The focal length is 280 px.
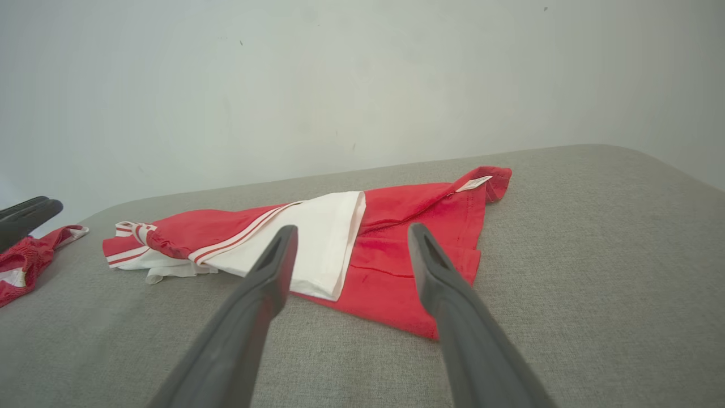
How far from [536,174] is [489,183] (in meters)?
0.103

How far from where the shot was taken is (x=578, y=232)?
0.848ft

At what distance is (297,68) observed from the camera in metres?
0.576

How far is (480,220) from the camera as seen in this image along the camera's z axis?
0.937 feet

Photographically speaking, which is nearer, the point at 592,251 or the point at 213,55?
the point at 592,251

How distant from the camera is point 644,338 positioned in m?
0.172

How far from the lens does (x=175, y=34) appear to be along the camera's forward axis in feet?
1.876

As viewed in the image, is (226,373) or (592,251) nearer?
(226,373)

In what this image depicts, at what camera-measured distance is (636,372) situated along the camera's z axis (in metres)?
0.159

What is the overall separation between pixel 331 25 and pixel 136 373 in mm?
605

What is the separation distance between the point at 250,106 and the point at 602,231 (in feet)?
2.193

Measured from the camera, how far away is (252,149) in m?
0.682

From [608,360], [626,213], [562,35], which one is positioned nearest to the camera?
[608,360]

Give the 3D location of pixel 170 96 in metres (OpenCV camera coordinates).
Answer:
(-0.451, -0.303, 0.639)

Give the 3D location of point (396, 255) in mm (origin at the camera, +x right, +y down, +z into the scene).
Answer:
(31, 28, 257)

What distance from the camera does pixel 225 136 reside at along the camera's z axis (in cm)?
67.2

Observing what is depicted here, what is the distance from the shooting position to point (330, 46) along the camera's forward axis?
1.793 feet

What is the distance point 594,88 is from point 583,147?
0.187 metres

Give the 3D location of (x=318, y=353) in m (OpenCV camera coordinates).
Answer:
(-0.034, 0.096, 0.207)

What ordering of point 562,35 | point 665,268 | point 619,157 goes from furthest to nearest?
point 562,35 → point 619,157 → point 665,268

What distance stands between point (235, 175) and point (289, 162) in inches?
6.29

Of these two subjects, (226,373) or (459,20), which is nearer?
(226,373)

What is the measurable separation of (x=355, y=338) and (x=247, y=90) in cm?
61.0
